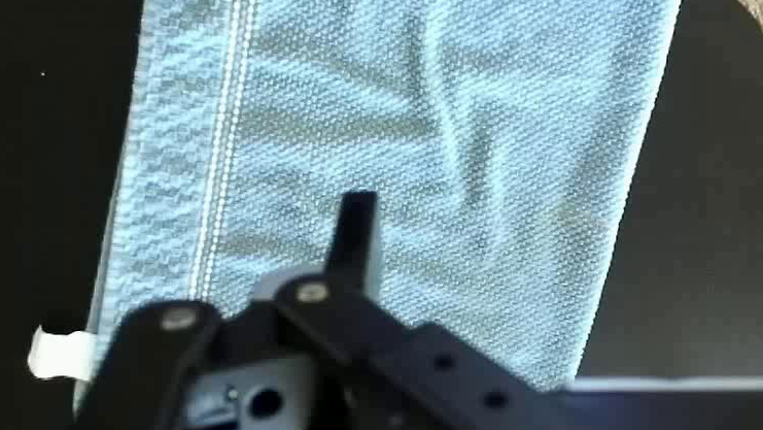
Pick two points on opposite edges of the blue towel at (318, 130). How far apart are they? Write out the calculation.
True span ≈ 33.8 cm
Edge pixels: (132, 91), (625, 196)
Span in pixels = √((625 − 132)² + (196 − 91)²) = 504 px
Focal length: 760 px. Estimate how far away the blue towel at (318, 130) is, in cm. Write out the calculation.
Depth = focal length × true span ÷ span in pixels = 760 × 33.8 ÷ 504 = 51.0 cm
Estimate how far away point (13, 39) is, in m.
0.475
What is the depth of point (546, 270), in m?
0.536
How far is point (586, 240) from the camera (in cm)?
53.4
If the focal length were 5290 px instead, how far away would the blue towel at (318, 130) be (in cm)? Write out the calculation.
Depth = focal length × true span ÷ span in pixels = 5290 × 33.8 ÷ 504 = 354.8 cm
